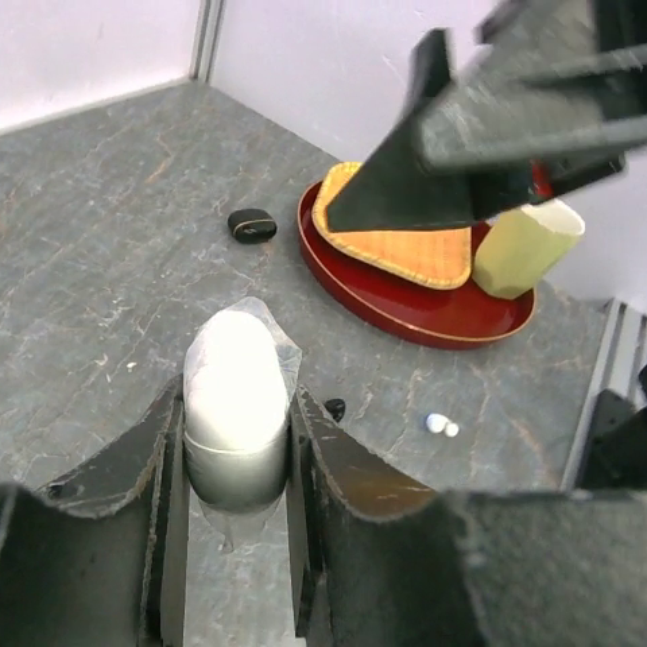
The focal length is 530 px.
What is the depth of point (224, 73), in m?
0.882
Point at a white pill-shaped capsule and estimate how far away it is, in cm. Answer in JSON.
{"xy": [437, 421], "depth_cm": 47.7}
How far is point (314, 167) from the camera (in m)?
0.756
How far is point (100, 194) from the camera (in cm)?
59.4
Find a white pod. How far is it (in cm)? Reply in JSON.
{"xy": [236, 403], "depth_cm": 11.5}
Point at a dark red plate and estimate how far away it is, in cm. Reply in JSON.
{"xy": [464, 317], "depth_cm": 59.5}
